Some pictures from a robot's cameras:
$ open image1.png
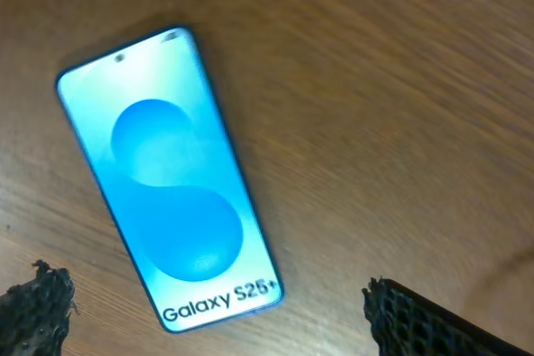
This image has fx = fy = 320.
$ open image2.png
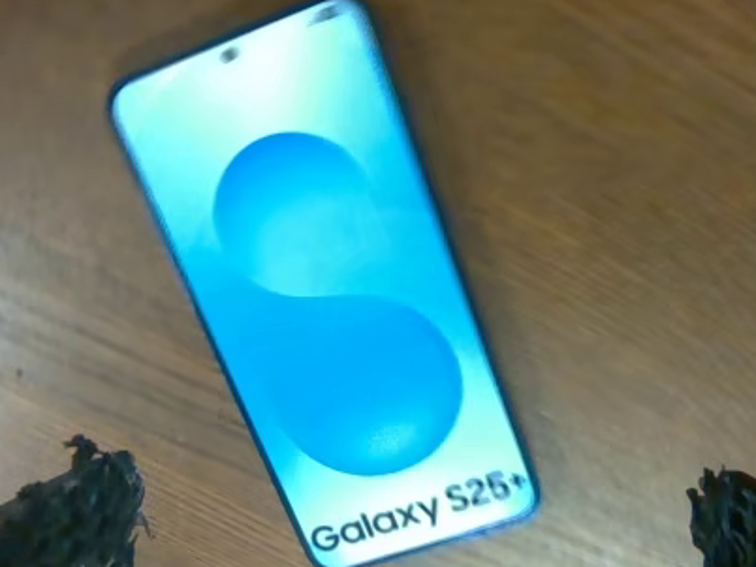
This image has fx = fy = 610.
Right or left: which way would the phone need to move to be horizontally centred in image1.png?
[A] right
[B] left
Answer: A
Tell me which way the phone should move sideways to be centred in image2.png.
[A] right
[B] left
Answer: A
